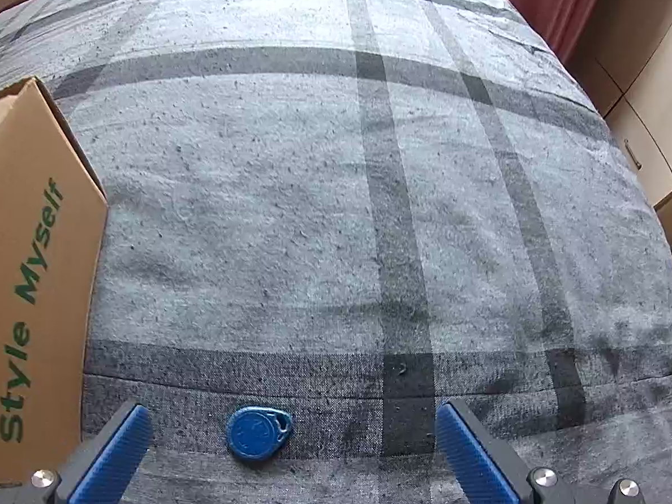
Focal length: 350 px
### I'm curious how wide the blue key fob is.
0.032 m.

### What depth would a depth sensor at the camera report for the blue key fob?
0.160 m.

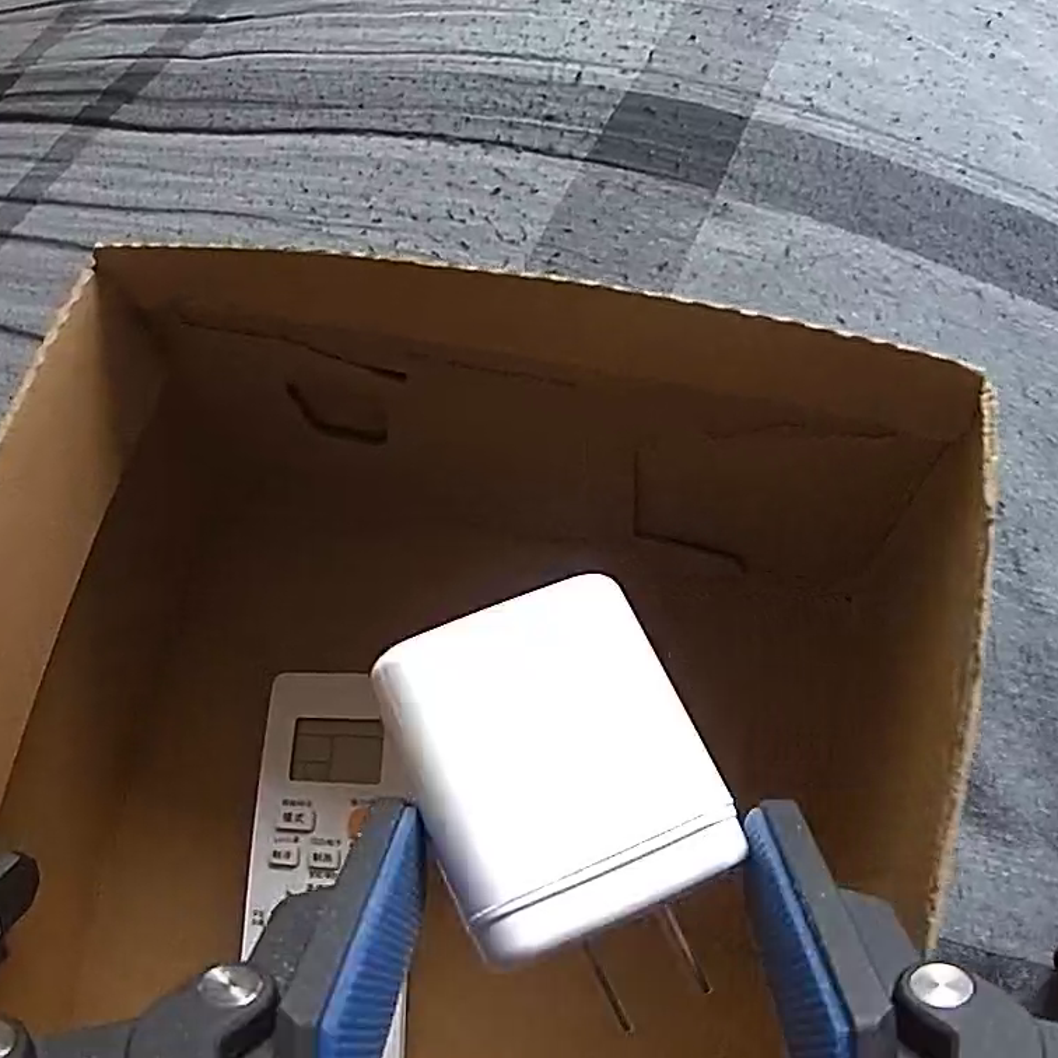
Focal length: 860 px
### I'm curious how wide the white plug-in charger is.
0.040 m.

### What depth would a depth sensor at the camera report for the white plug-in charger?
0.117 m.

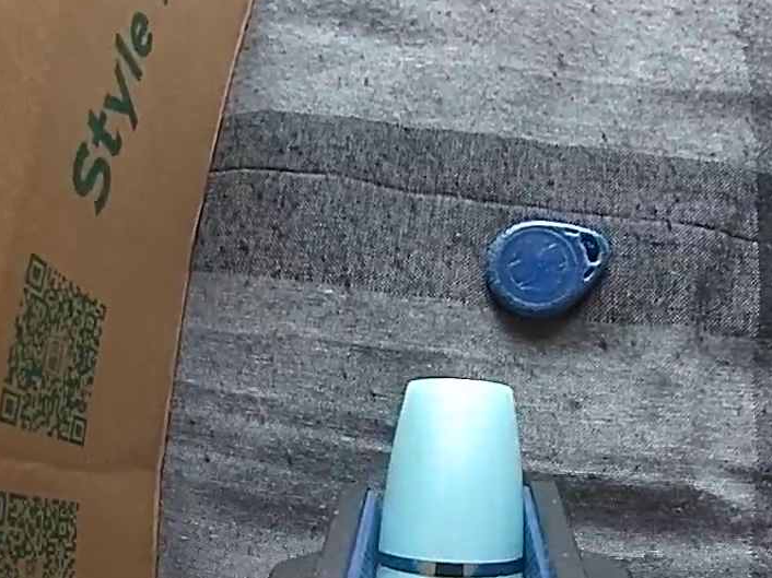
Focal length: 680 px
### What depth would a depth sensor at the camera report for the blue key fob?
0.177 m.

